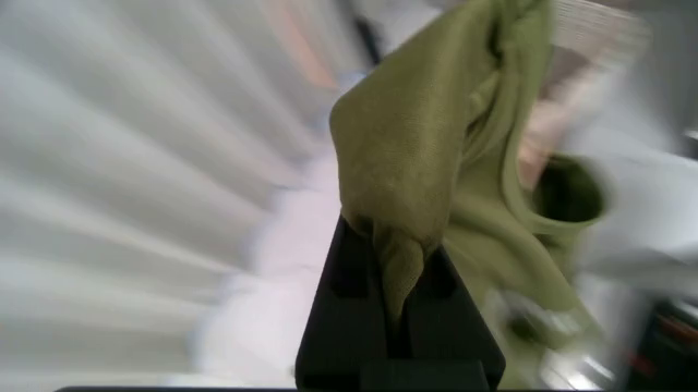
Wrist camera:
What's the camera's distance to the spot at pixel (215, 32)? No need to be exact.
1.0 m
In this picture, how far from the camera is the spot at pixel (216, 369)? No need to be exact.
1.3 m
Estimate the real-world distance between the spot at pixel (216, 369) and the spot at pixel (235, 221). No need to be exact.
0.6 m
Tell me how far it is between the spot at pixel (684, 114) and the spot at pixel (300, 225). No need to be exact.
1.3 m
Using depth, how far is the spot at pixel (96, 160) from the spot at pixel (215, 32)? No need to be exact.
0.5 m
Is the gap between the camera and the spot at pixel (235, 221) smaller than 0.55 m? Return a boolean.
false
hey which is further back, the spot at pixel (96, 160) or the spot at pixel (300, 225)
the spot at pixel (300, 225)
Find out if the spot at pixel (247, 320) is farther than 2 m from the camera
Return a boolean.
false
